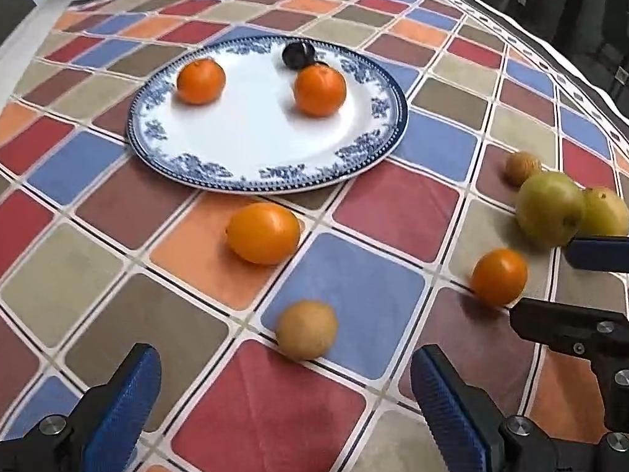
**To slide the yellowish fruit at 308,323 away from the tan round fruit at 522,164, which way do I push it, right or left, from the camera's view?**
left

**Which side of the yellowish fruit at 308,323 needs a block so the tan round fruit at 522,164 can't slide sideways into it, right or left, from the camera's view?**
right

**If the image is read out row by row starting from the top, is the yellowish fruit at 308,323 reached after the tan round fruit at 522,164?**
yes

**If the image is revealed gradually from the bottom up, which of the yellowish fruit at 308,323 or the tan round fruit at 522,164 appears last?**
the tan round fruit

